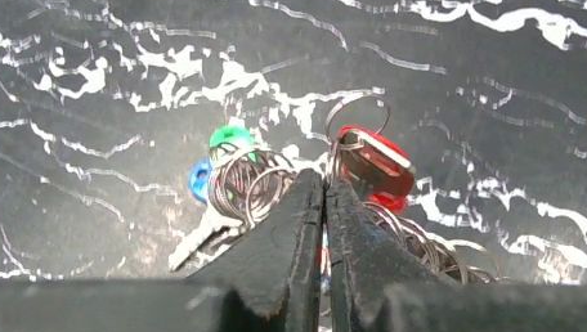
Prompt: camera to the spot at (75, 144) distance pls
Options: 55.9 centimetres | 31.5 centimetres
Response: 31.5 centimetres

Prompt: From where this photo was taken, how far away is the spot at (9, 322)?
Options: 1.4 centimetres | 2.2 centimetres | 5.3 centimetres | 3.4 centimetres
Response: 3.4 centimetres

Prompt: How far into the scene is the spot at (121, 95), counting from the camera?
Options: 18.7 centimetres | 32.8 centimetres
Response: 32.8 centimetres

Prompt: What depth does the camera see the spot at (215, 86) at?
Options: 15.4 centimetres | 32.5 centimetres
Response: 32.5 centimetres

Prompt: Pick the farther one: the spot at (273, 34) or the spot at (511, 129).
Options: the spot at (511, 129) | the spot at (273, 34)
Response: the spot at (273, 34)

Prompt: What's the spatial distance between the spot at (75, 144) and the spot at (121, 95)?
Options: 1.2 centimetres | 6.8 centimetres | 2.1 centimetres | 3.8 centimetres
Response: 3.8 centimetres

